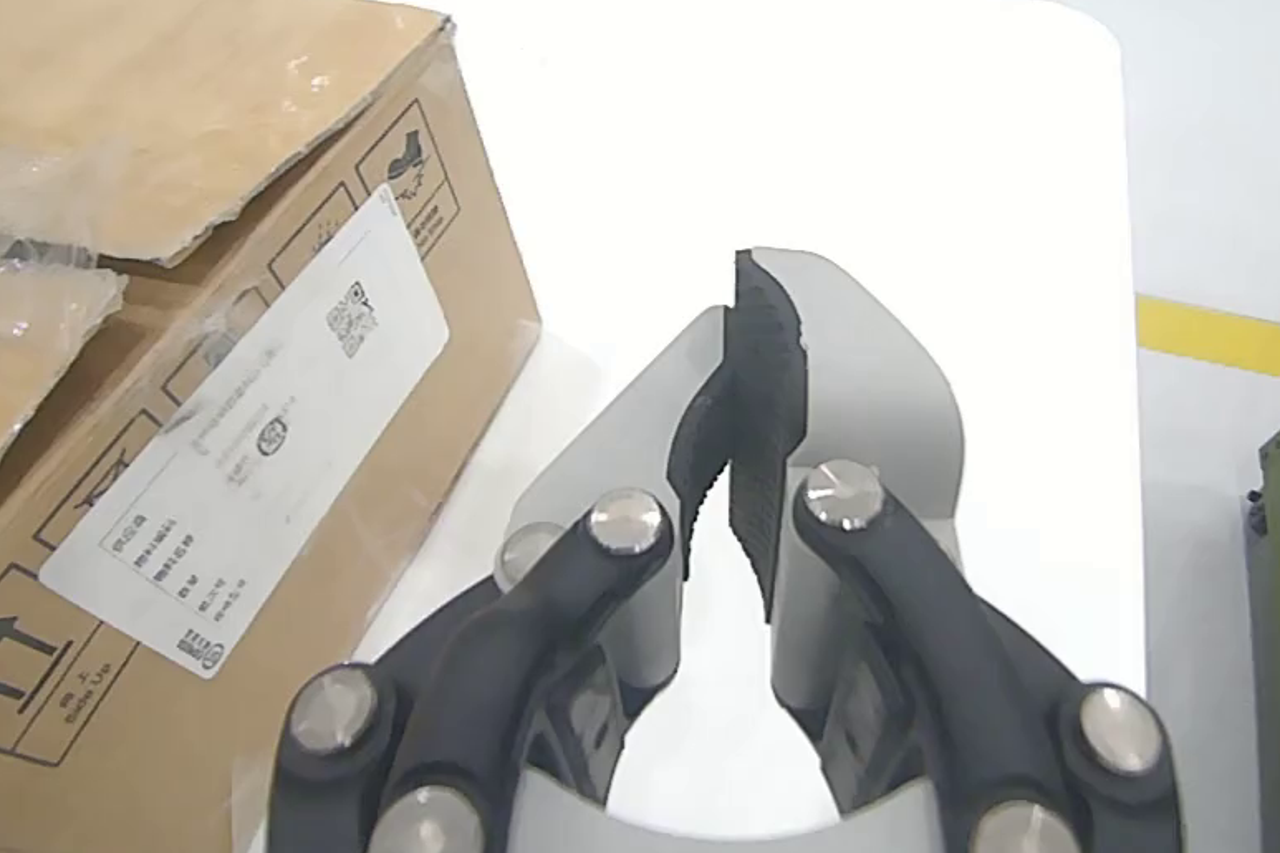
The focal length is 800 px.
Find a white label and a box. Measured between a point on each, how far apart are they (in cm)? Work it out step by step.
White label: pixel (182, 552), depth ≈ 20.5 cm
Box: pixel (27, 206), depth ≈ 19.4 cm
Gap across the image ≈ 9.5 cm
Depth gap = 20.5 - 19.4 = 1.1 cm
Straight-line distance = sqrt(gap across the image^2 + depth gap^2) = sqrt(9.5^2 + 1.1^2) = 9.6 cm
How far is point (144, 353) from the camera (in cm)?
18.2
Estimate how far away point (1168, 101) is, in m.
1.497
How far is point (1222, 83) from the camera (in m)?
1.534
